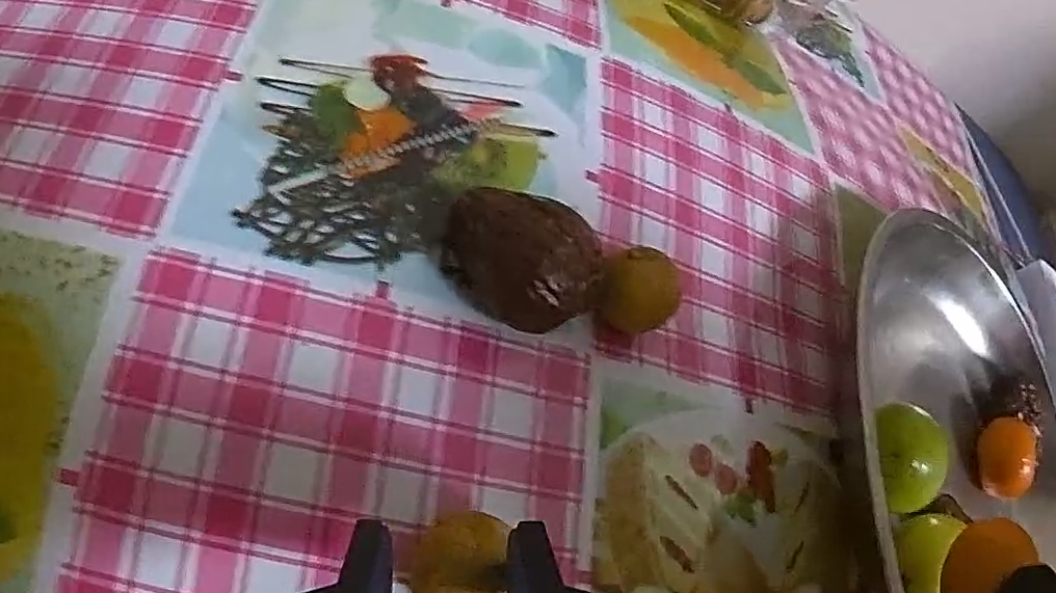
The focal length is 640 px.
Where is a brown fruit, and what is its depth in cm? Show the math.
Location: (641, 279)
Edges: (634, 335), (648, 248)
Apparent size = sqrt((648 - 634)^2 + (335 - 248)^2) = 88 px
Actual size ≈ 2.5 cm
Distance = focal length * actual size / apparent size = 640 * 2.5 / 88 = 18.2 cm
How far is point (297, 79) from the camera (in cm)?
18.0
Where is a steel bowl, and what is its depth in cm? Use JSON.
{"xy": [942, 326], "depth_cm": 25.3}
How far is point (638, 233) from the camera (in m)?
0.202
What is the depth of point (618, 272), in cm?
17.0
